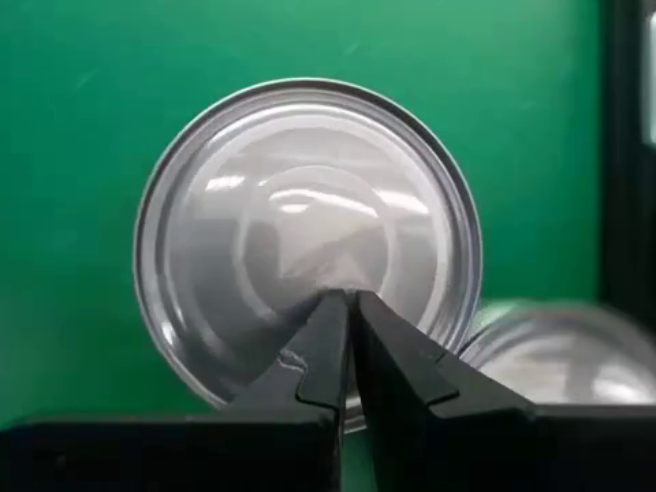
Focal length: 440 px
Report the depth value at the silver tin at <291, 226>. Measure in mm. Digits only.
112
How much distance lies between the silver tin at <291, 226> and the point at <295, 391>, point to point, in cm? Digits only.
5.6
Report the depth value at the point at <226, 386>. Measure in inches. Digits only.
4.4
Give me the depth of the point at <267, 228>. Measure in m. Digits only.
0.111
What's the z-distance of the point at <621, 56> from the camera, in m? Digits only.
0.154
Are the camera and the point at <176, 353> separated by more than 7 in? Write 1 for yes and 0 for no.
0
